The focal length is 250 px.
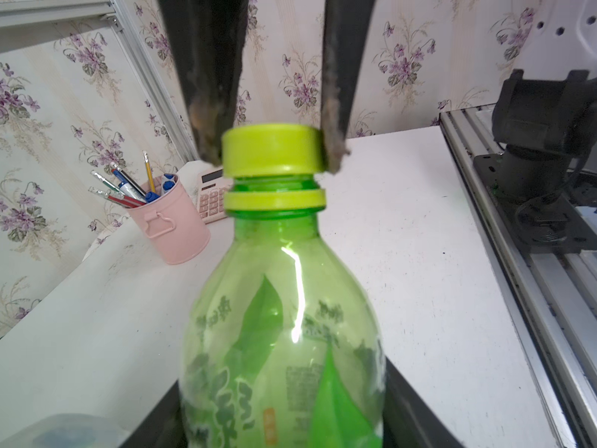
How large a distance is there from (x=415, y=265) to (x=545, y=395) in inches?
5.70

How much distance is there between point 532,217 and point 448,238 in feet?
0.31

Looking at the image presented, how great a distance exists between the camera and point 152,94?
2.323 feet

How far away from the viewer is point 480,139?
0.48m

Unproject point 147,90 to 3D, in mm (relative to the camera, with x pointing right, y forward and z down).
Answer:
(-431, 699, -357)

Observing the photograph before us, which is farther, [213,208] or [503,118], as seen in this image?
[213,208]

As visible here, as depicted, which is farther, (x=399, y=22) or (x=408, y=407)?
(x=399, y=22)

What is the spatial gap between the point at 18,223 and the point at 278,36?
0.64 meters

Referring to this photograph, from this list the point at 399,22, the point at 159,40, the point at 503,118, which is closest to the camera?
the point at 503,118

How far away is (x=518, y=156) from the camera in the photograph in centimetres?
31.7

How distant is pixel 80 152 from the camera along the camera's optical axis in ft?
1.78

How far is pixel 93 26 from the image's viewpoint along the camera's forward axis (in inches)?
22.59

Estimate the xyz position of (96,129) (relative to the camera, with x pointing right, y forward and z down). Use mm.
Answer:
(-480, 579, -211)

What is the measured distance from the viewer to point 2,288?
416 mm

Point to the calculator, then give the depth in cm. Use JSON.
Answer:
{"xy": [211, 193], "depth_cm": 53.6}

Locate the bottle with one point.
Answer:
(281, 310)

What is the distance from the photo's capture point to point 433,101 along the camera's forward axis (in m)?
0.60

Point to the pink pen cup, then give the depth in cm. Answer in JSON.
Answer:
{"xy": [170, 220], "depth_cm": 37.9}

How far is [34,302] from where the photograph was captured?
0.45 meters

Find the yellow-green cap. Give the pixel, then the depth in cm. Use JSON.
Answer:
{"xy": [271, 151], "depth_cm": 6.6}

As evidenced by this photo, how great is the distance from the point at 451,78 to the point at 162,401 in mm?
712
